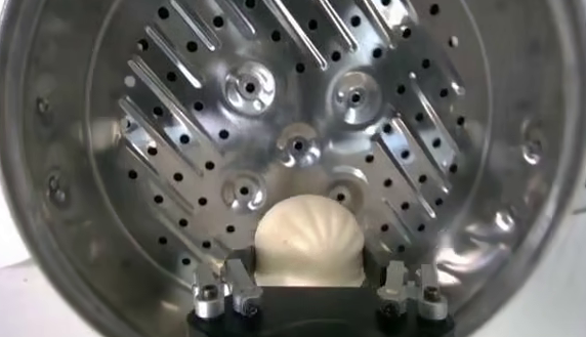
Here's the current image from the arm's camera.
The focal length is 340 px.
Q1. Work out how far the steamer seen at (444,242) is from the camera's viewpoint. No need to be exact. Answer in a sentence.
A1. The steamer seen at (444,242) is at a depth of 261 mm.

Q2. What's the z-distance of the point at (184,40) from the camera? No need to be exact. Answer in a sentence.
A2. In this image, the depth of the point at (184,40) is roughly 213 mm.

Q3. How far is the point at (503,59) away from the steamer seen at (444,242)? No need to be exact. Answer in a sentence.
A3. The distance of the point at (503,59) from the steamer seen at (444,242) is about 137 mm.

Q4. From the point at (184,40), how far is the point at (64,16)? No need to be exact. Answer in a sentence.
A4. The distance separating the point at (184,40) and the point at (64,16) is roughly 65 mm.

Q5. Find the difference in distance from the camera, the point at (64,16) versus the point at (11,27). No need to be exact. Answer in a sentence.
A5. Along the optical axis, the point at (64,16) is offset behind the point at (11,27) by 26 mm.

